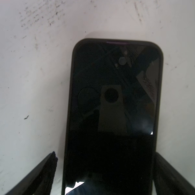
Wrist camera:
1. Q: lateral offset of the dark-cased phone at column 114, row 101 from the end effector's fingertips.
right: 1.1 cm
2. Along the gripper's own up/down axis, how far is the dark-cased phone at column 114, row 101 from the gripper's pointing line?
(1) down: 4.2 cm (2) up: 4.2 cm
(2)
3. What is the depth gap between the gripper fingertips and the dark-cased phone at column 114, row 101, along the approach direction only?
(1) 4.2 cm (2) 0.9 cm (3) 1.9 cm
(3)
